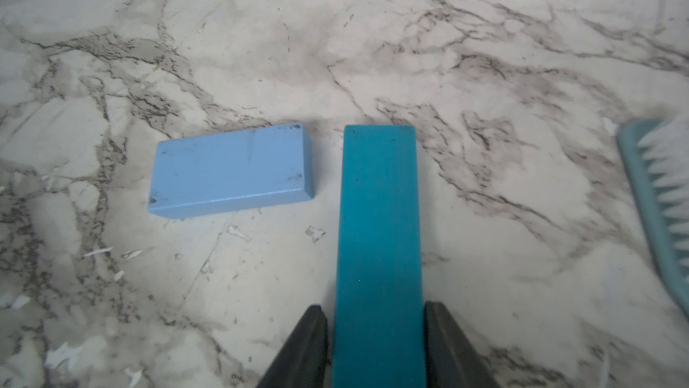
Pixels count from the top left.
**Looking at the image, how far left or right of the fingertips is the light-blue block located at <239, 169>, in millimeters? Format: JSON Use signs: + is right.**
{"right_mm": -50}

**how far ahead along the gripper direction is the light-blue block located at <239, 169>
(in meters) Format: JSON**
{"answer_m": 0.029}

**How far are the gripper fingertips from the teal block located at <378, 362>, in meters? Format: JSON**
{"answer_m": 0.017}

